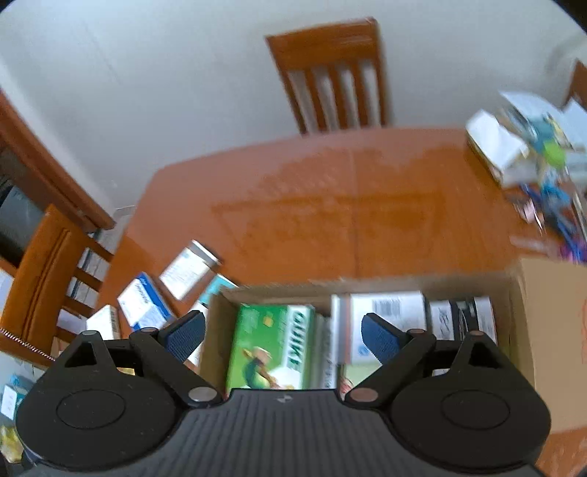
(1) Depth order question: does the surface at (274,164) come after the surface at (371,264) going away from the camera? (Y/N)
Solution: Y
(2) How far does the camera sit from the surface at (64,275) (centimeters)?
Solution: Estimated at 52.5 cm.
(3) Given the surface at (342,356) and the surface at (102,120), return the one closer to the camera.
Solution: The surface at (342,356).
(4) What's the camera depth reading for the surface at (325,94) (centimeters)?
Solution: I'd say 91.0 cm.
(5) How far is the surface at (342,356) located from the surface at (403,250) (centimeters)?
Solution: Looks like 18.7 cm.
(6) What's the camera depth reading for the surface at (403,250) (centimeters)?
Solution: Estimated at 33.9 cm.
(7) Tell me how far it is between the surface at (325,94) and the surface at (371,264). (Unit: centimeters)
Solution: The distance is about 83.7 cm.
